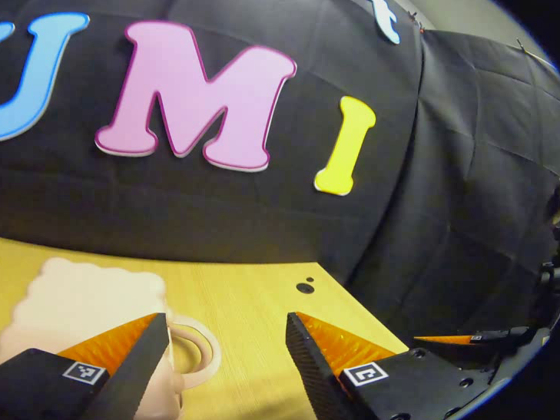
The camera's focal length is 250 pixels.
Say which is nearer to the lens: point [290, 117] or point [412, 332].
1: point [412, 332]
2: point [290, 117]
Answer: 2: point [290, 117]
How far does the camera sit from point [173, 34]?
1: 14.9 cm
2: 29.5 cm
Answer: 2: 29.5 cm
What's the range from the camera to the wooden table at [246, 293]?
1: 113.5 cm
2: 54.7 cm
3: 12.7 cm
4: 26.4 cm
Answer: 2: 54.7 cm
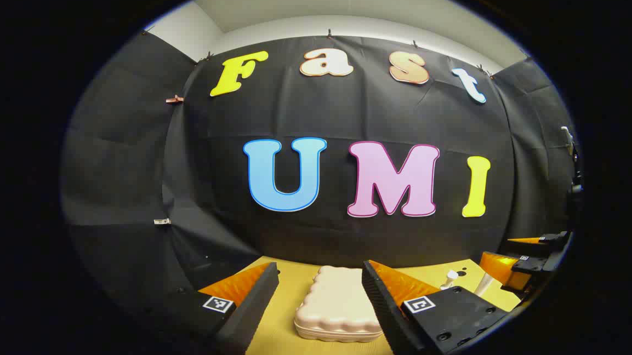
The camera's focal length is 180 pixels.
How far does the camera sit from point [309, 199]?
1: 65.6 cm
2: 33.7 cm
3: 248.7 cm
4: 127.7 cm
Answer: 1: 65.6 cm
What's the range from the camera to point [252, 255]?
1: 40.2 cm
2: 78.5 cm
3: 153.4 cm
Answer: 2: 78.5 cm
